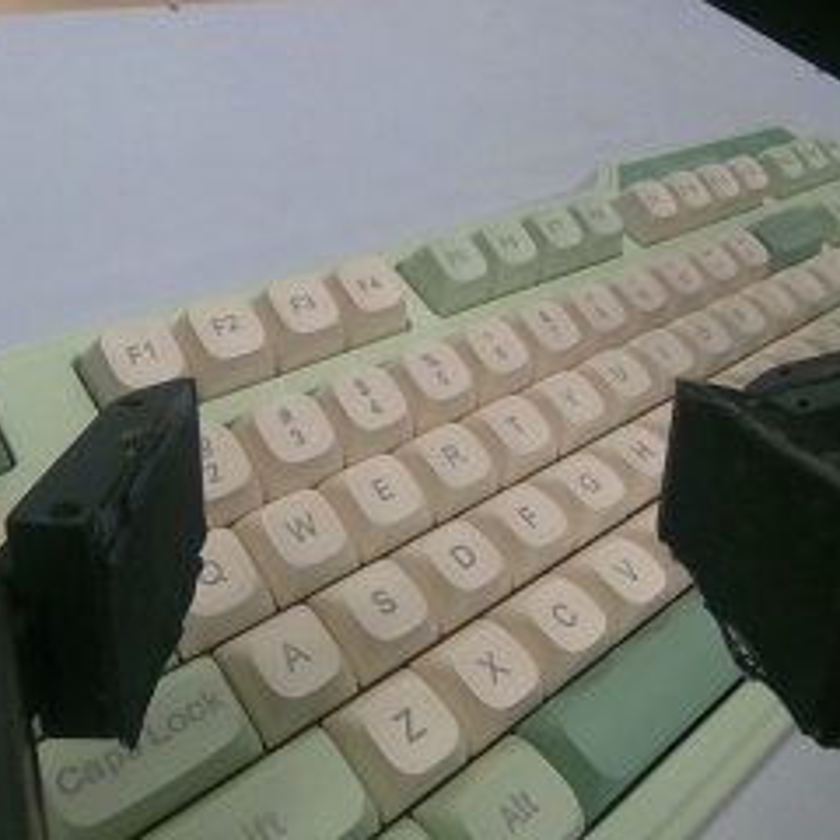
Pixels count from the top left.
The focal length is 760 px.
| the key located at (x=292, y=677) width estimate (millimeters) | 16 |
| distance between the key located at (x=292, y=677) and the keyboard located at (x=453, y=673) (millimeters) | 27 |
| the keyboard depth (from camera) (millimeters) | 127 |
